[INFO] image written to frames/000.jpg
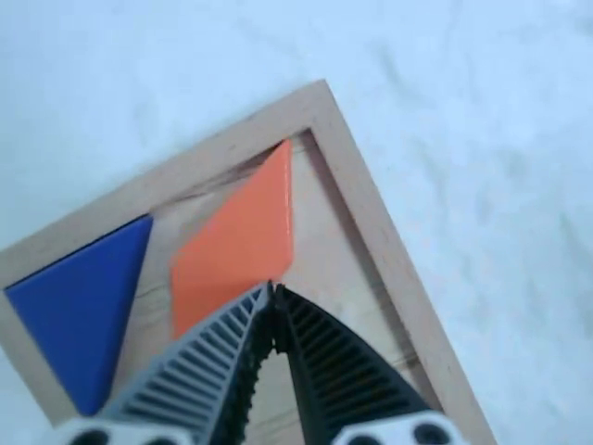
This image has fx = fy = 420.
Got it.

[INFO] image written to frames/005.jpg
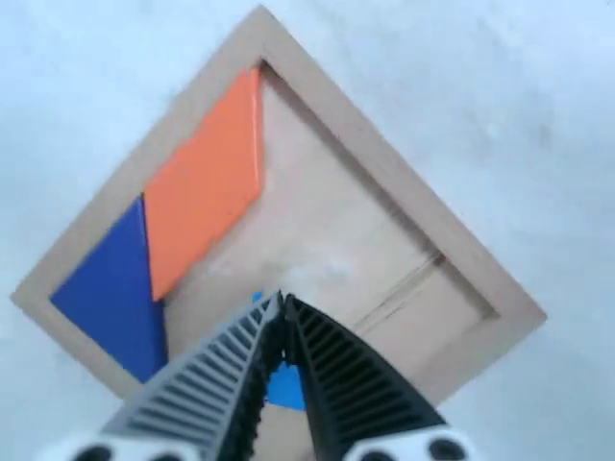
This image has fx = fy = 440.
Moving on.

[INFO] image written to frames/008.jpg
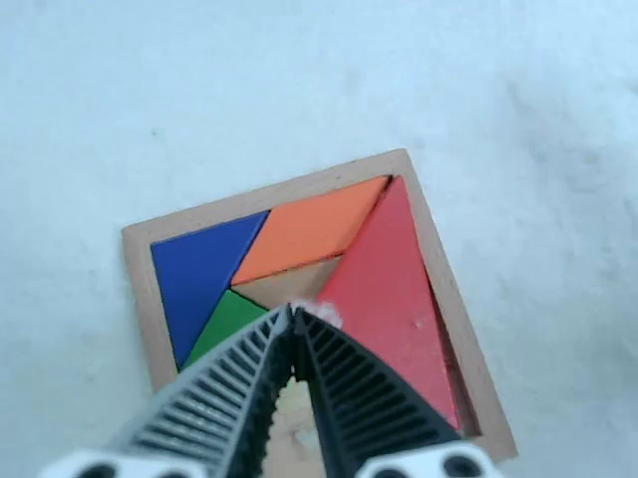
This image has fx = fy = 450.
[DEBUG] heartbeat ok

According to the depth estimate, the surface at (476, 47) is 7.3 in from the camera.
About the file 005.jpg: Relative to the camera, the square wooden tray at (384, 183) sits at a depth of 4.8 in.
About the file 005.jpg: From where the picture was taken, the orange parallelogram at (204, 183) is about 4.8 in away.
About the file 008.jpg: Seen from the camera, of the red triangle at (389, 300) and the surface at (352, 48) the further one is the surface at (352, 48).
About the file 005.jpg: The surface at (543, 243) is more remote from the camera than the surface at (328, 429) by 1.7 in.
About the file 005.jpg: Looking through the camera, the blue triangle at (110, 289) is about 5.1 in away.
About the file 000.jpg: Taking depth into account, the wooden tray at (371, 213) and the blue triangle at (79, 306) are 3.3 in apart.
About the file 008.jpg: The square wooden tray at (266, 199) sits 6.6 in from the camera.
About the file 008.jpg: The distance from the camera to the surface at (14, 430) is 6.2 in.
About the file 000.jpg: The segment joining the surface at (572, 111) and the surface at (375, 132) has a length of 1.9 in.
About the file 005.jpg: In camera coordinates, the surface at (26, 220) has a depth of 5.2 in.
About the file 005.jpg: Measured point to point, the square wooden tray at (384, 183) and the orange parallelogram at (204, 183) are 2.0 in apart.
